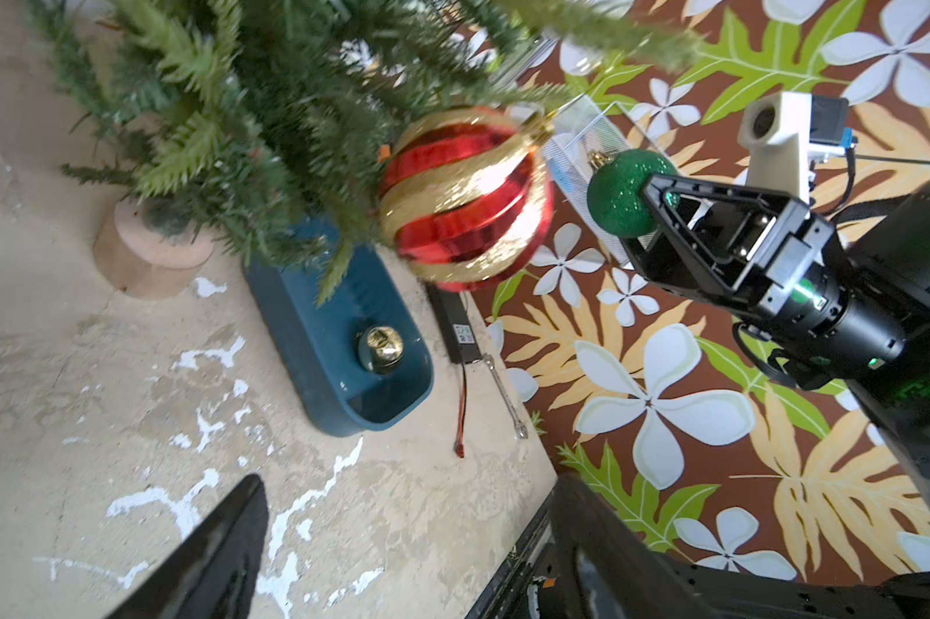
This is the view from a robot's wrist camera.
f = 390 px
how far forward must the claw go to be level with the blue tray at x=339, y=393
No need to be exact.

~21 cm

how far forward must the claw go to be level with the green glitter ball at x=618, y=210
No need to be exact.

~19 cm

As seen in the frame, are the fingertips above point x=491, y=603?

yes

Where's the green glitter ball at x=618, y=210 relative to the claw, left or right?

right

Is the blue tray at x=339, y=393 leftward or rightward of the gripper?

left

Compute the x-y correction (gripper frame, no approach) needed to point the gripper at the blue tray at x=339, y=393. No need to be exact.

left by 6 cm and down by 16 cm

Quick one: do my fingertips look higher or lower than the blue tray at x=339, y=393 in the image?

lower

